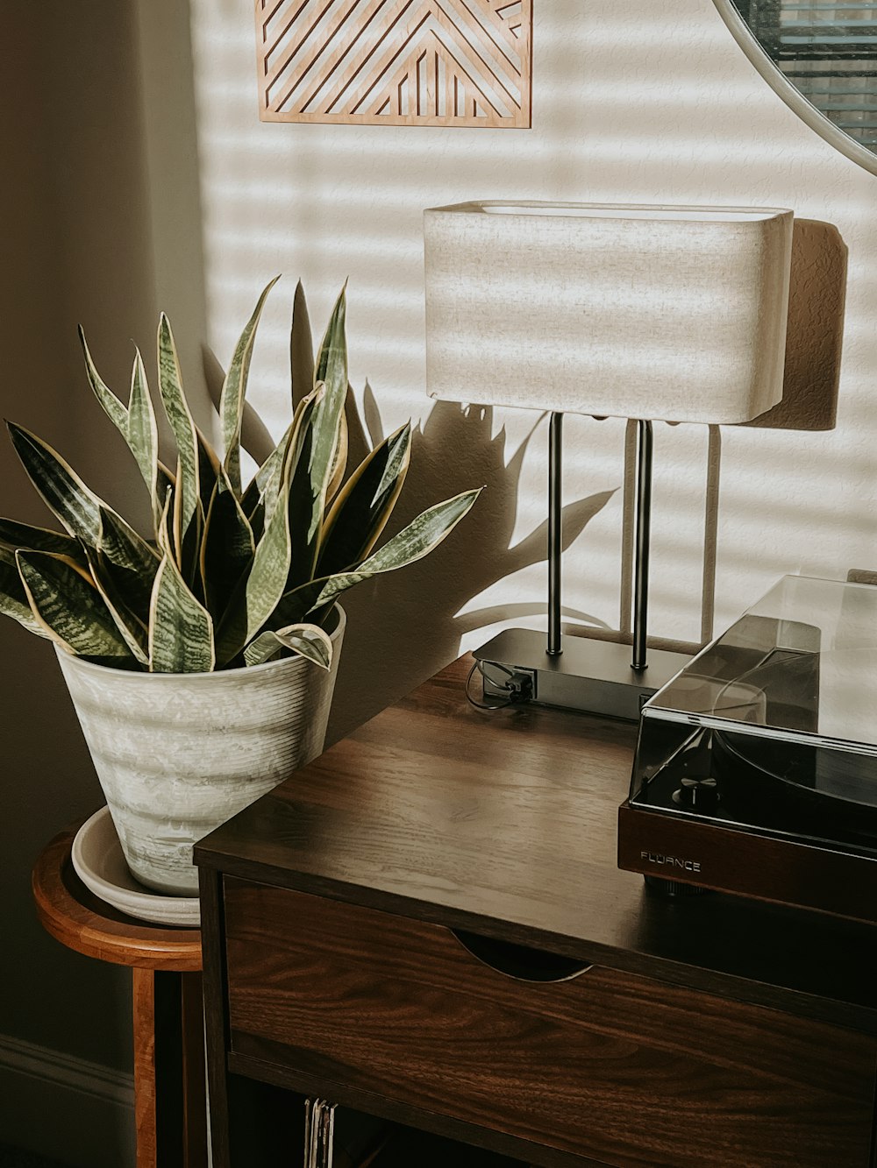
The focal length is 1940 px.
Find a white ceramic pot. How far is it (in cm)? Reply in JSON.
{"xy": [196, 747], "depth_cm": 153.2}
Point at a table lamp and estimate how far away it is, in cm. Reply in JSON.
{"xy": [602, 360], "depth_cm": 144.9}
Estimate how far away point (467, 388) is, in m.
1.506
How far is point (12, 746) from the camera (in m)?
2.039
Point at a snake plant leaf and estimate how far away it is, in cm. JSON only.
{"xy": [268, 549], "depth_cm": 152.2}
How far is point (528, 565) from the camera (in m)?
1.750
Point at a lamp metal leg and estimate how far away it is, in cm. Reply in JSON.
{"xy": [642, 542], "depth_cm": 156.5}
